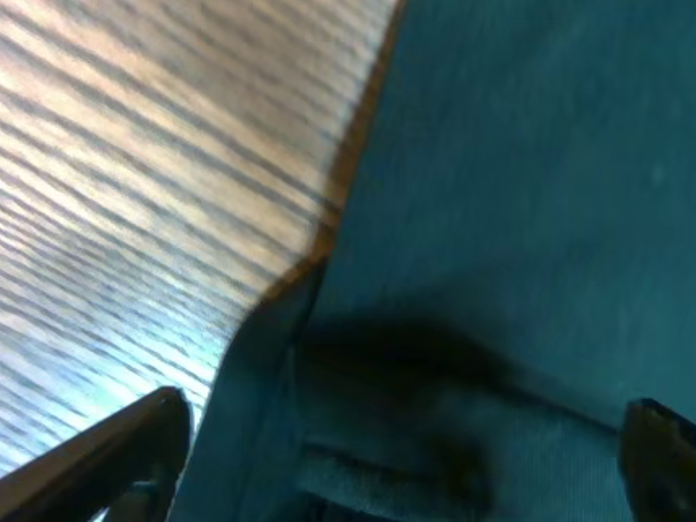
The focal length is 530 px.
Question: gripper has to go left to reach the dark cloth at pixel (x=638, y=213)?
Answer: No.

Question: how far till the fingertips are even with the dark cloth
No need to be exact.
Answer: 2 in.

Question: To aim the TCP right at the dark cloth, is that up or down in the image?
Answer: Up.

